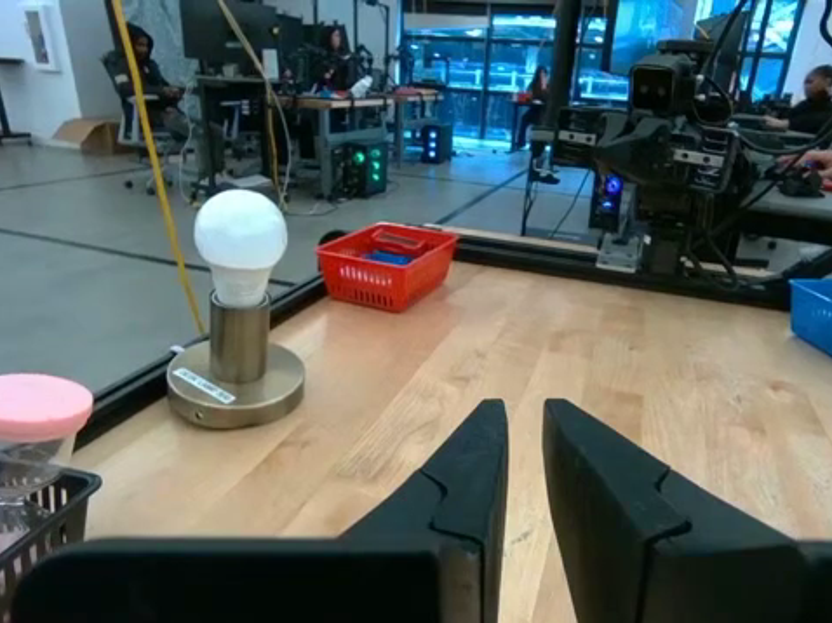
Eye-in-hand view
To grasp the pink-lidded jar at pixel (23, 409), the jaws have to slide left.
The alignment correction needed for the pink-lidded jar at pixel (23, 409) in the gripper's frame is 18.4 cm to the left and 5.2 cm down.
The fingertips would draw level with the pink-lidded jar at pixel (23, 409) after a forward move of 9.6 cm.
